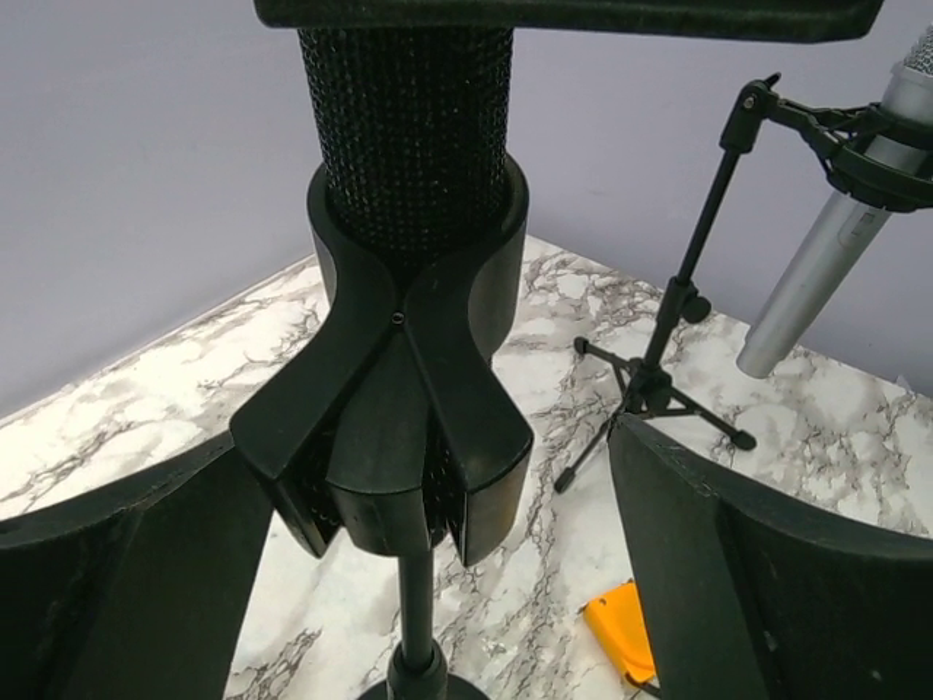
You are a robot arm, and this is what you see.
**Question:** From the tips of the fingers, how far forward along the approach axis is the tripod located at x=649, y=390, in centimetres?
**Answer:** Something like 20.6 centimetres.

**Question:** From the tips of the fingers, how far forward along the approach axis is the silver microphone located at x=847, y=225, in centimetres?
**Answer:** Something like 19.1 centimetres.

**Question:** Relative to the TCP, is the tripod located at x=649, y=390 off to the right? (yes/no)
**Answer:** Yes

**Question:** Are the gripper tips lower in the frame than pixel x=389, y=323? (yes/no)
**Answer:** Yes.

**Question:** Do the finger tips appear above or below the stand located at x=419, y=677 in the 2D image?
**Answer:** In the 2D image, the finger tips are above the stand located at x=419, y=677.

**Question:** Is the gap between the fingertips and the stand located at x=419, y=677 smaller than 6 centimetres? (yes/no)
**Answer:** No

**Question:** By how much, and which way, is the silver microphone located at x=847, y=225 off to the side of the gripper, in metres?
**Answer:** 0.229 metres to the right.

